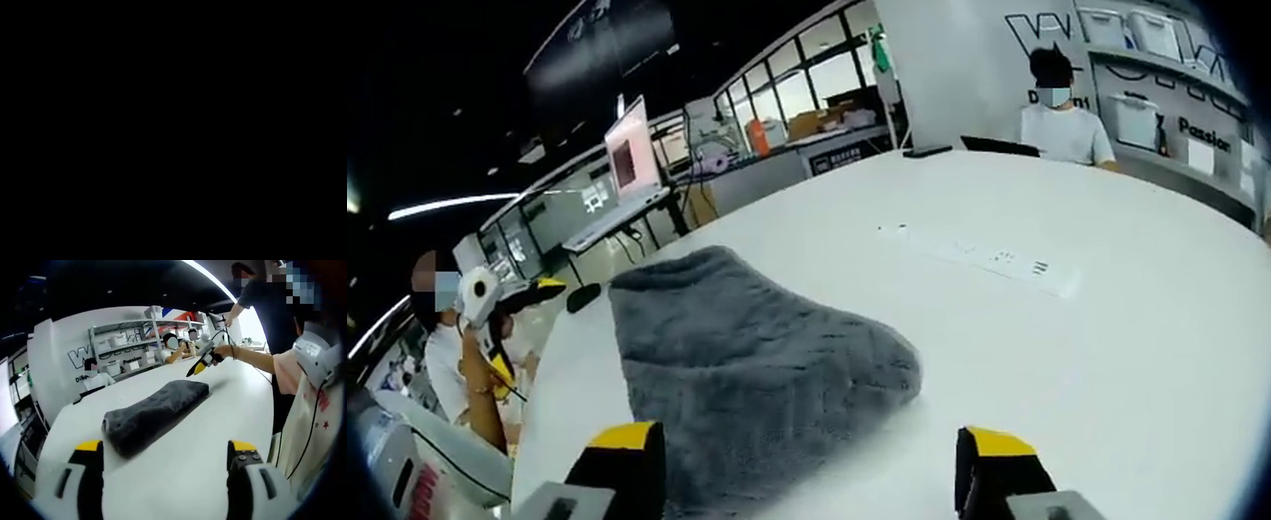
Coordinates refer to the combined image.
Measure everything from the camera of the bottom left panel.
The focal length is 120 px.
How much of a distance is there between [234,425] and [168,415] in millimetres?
159

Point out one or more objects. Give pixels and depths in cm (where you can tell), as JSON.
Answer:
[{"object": "white table", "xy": [222, 417], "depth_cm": 26.2}, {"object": "dark shirt", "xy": [271, 309]}, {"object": "dark grey towel", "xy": [151, 416], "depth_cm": 25.0}]

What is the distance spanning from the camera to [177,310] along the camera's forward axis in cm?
369.2

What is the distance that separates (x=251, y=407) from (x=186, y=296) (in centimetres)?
431.8

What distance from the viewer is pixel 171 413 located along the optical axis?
0.28m

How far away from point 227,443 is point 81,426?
0.55 m

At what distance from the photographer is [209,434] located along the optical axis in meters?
0.22

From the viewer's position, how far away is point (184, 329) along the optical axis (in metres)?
3.73

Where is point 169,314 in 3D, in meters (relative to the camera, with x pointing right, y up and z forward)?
(-0.059, 2.728, 3.465)

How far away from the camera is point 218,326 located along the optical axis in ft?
5.86

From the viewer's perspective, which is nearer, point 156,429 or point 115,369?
point 156,429

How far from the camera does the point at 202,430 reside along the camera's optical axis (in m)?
0.24

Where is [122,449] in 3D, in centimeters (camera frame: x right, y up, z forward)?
(-10.2, -12.4, 20.1)

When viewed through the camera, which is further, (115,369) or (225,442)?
(115,369)

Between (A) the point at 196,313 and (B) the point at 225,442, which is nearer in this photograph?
(B) the point at 225,442

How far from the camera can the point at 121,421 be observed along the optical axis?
0.23 meters

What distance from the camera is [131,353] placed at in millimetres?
2716

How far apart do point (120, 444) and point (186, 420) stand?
0.17 meters
